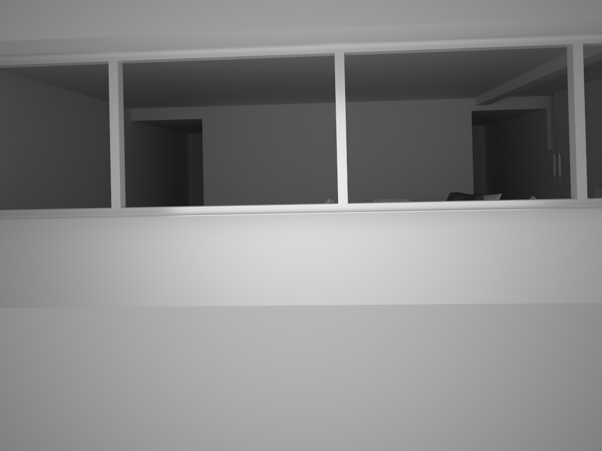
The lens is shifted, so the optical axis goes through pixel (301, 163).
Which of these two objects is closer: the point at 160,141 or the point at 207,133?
the point at 207,133

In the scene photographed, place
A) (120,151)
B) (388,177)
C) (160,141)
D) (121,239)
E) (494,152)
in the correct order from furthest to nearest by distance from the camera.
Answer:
(494,152)
(160,141)
(388,177)
(121,239)
(120,151)

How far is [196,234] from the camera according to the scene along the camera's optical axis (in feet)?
15.5

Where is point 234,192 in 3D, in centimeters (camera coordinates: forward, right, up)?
(1013, -131, -57)

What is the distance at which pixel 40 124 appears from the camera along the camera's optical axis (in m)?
7.00

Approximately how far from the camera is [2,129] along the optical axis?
6197 millimetres

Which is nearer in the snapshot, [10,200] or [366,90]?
[10,200]

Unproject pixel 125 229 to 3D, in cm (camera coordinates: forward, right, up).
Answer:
(477, -162, -61)

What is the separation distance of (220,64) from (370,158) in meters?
4.59

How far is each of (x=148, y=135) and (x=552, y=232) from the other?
8.68m

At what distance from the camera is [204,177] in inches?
400

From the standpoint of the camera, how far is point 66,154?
7.67 m

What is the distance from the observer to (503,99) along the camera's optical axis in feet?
32.3

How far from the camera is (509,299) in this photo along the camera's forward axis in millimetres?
4561

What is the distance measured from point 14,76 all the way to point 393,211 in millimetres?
5098

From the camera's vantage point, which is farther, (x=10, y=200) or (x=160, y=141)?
(x=160, y=141)

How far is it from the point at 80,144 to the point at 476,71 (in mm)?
6024

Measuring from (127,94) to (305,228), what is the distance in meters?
4.99

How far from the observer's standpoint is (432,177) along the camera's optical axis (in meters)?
9.91

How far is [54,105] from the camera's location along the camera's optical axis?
738 centimetres

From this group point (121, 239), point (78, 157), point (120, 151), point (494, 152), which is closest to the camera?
point (120, 151)

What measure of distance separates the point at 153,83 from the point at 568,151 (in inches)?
274

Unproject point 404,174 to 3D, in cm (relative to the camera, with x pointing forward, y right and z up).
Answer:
(994, 198, -22)
